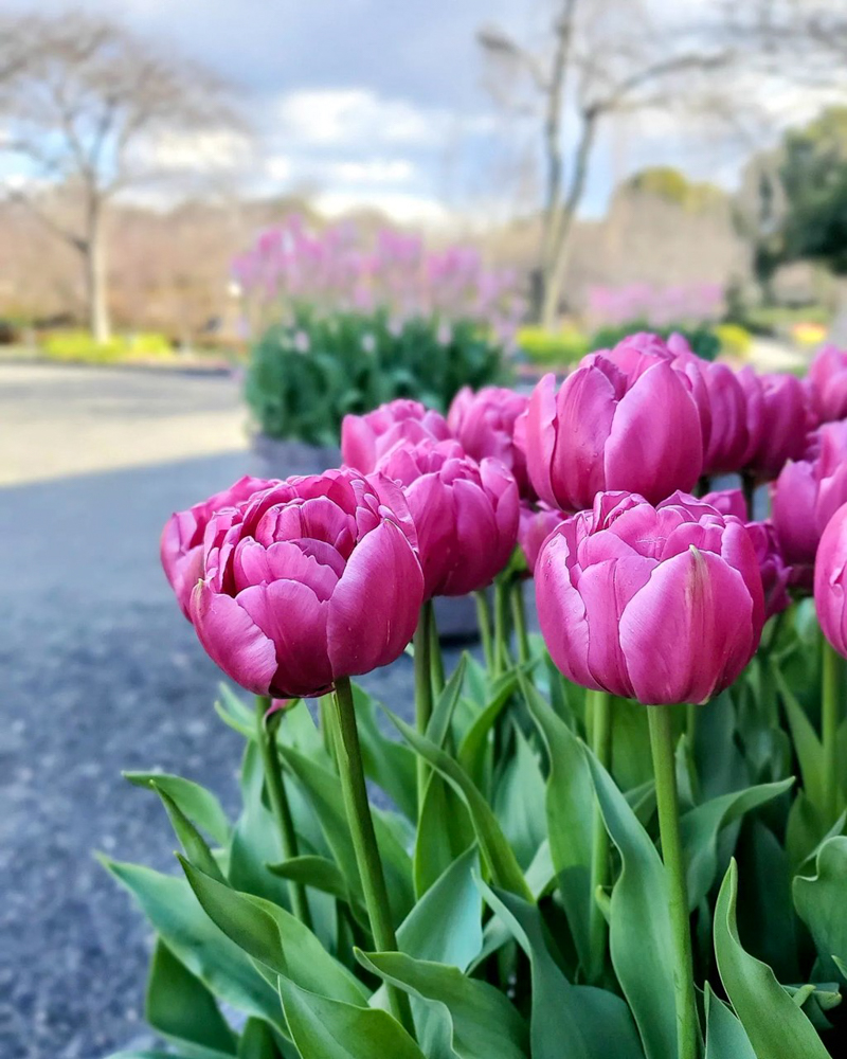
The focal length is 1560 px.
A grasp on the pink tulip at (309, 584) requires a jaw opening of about 7.6 cm.
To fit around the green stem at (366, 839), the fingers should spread 0.7 cm.
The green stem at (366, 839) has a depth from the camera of 51.8 cm.
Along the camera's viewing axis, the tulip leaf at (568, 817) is 62.8 cm out.
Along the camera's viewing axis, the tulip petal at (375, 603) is 48.0 cm out.
